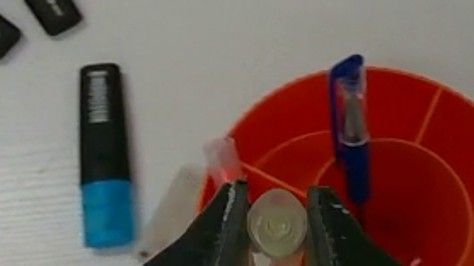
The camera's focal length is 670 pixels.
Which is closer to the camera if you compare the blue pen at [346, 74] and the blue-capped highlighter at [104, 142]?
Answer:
the blue pen
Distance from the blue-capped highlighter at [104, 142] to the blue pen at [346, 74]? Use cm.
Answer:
18.0 cm
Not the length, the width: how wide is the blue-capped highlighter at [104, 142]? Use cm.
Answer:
2.5 cm
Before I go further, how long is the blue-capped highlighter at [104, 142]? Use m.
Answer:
0.102 m
